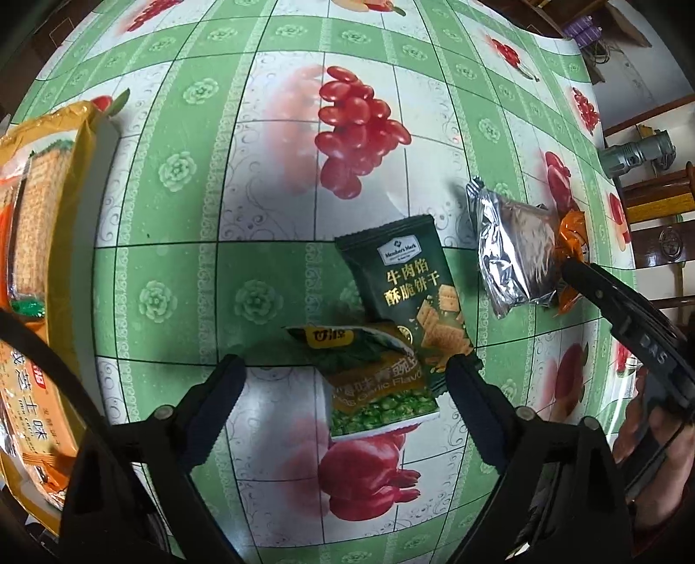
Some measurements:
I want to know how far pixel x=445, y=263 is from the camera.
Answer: about 12.7 centimetres
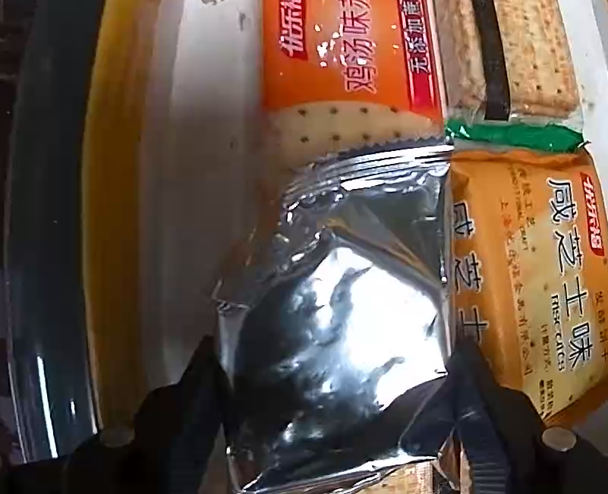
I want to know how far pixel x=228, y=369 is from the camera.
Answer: about 10.2 centimetres
